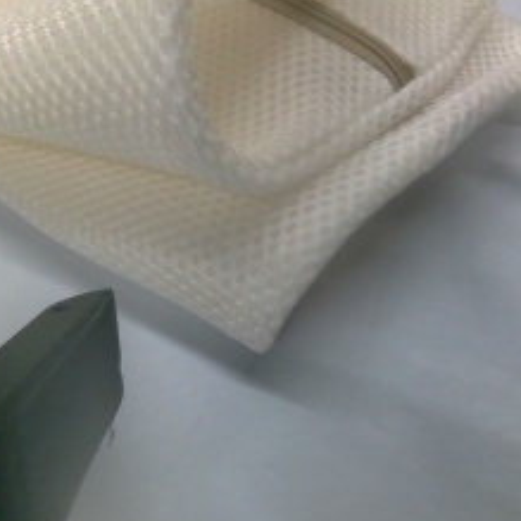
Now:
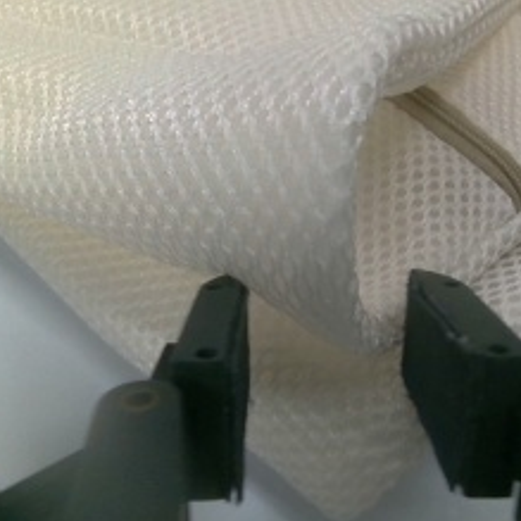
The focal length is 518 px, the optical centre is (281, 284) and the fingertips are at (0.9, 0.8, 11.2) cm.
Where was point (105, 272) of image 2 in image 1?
[52, 182]
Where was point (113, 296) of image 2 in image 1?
[58, 199]
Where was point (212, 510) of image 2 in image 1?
[162, 373]
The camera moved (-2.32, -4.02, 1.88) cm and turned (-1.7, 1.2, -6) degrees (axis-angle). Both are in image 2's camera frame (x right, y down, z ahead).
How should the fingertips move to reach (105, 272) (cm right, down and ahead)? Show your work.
Match in image 1: (52, 182)
Lens distortion: small
Corrected for the turn = (52, 182) rotated by (1.7, -1.2, 6) degrees = (50, 141)
Parallax in y = 141 - 272 = -131 px
Pixels from centre = 141 - 284 = -143 px
Depth = (focal length * move down - pixels from centre * move ahead) / parallax = (518 * (-4.02) - (-143) * 1.88) / (-131) = (-2082.36 - (-268.84)) / (-131) = -1813.52 / (-131) = 13.8 cm
Right of the camera = (x - centre x) * depth / focal length = (105 - 281) * 13.8 / 518 = -4.7 cm
Down from the camera = (y - centre y) * depth / focal length = (272 - 284) * 13.8 / 518 = -0.3 cm
From the fingertips = (right, down, depth) - fingertips = (-4.7, -0.3, 13.8) - (0.9, 0.8, 11.2) = (-5.6, -1.1, 2.6) cm
Between the fingers? no
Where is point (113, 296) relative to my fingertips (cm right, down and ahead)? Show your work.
Match in image 1: (58, 199)
Lens distortion: small
Corrected for the turn = (58, 199) rotated by (1.7, -1.2, 6) degrees = (55, 158)
Parallax in y = 158 - 296 = -138 px
Pixels from centre = 158 - 284 = -126 px
Depth = (focal length * move down - pixels from centre * move ahead) / parallax = (518 * (-4.02) - (-126) * 1.88) / (-138) = (-2082.36 - (-236.88)) / (-138) = -1845.48 / (-138) = 13.4 cm
Right of the camera = (x - centre x) * depth / focal length = (113 - 281) * 13.4 / 518 = -4.3 cm
Down from the camera = (y - centre y) * depth / focal length = (296 - 284) * 13.4 / 518 = 0.3 cm
From the fingertips = (right, down, depth) - fingertips = (-4.3, 0.3, 13.4) - (0.9, 0.8, 11.2) = (-5.2, -0.5, 2.2) cm
Between the fingers? no
